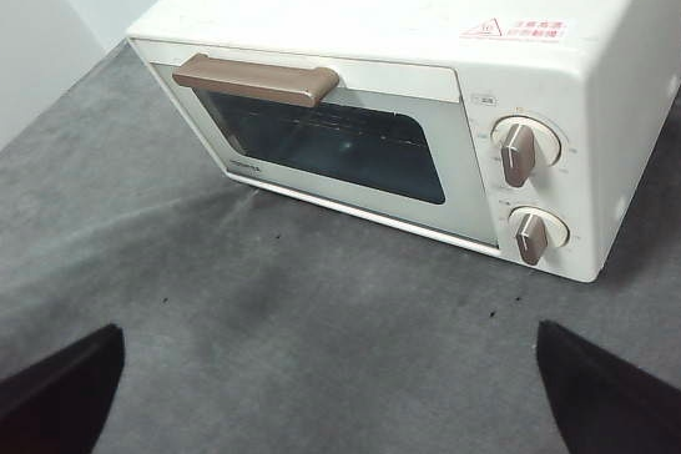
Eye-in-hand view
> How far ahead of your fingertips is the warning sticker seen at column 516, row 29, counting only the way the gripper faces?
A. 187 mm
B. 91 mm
A. 187 mm
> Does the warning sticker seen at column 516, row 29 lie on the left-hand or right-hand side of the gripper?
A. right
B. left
A. right
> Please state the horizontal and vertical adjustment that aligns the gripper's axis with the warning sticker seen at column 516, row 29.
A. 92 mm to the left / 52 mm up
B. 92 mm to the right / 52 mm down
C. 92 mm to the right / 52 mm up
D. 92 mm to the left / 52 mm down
C. 92 mm to the right / 52 mm up
